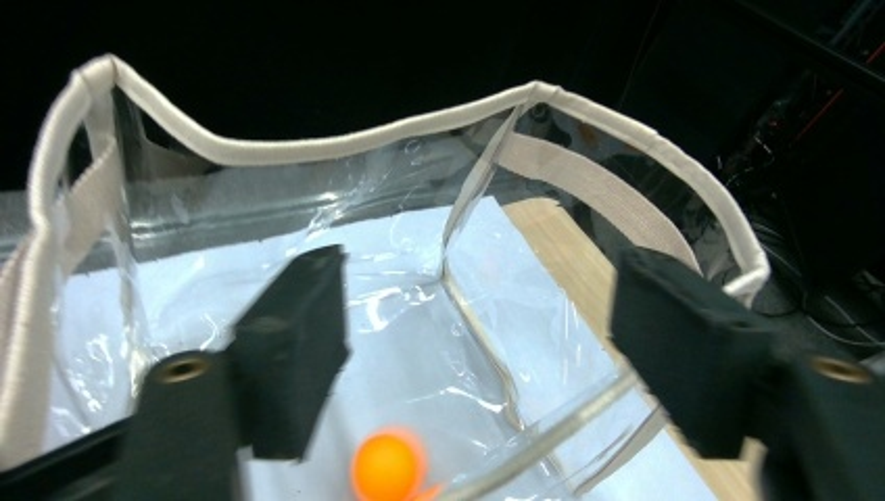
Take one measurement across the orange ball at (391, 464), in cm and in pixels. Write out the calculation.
True size ≈ 4.7 cm
Edge pixels: (351, 464), (424, 464)
Size in the image = 424 - 351 = 73 px
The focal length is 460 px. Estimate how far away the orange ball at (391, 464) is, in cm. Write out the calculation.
Distance = focal length * true size / size in the image = 460 * 4.7 / 73 = 29.6 cm
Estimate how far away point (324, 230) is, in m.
0.417
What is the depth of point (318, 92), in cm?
105.0
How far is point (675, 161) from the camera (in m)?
0.239
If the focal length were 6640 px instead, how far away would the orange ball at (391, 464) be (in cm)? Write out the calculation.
Distance = focal length * true size / size in the image = 6640 * 4.7 / 73 = 427.5 cm
